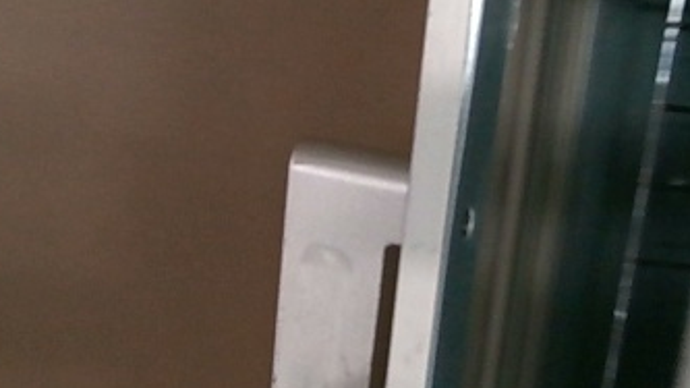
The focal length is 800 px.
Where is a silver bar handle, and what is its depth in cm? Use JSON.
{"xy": [328, 287], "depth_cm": 17.0}
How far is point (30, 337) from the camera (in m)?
0.33
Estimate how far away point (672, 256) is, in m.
0.25
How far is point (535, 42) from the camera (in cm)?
25.6
